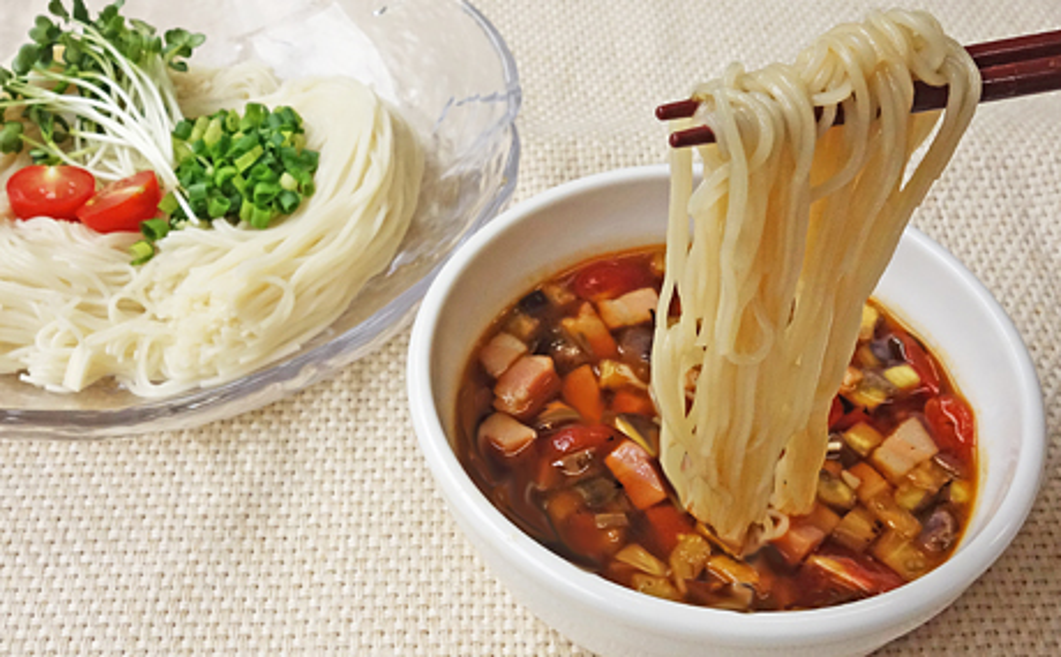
[INFO] nearest to cam (the diced tomato chunk seen at x=610, y=280|the bowl rim seen at x=697, y=616): the bowl rim
[INFO] the diced bacon piece seen at x=637, y=473 vs the hanging noodle seen at x=787, y=257 (larger): the hanging noodle
[INFO] distance from camera to the hanging noodle seen at x=787, y=257: 12 inches
[INFO] the cherry tomato seen at x=123, y=204 depth (from camera): 18 inches
